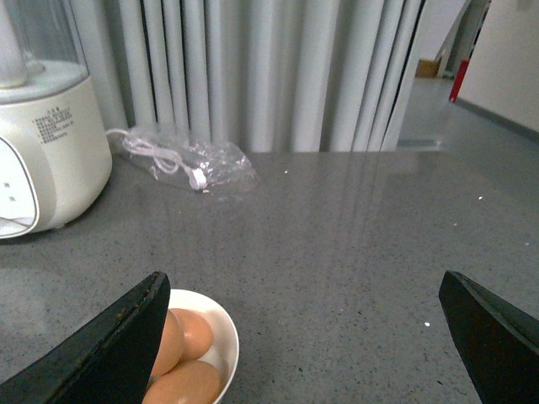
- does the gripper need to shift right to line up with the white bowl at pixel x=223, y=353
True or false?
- false
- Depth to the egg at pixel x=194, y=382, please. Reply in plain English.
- It's roughly 23 centimeters from the lens.
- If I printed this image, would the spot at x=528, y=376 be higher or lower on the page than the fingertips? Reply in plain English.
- In the image, the spot at x=528, y=376 appears lower than the fingertips.
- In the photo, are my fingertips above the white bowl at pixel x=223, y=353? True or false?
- True.
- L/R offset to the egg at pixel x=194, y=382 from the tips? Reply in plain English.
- Around 6 centimeters to the left.
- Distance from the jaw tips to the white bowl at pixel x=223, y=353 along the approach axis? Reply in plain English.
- 9 centimeters more.
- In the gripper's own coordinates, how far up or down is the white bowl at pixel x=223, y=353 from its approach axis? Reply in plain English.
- Nudge it 16 centimeters down.
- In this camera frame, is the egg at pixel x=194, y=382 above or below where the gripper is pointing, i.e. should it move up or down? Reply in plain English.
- Move down in the image.
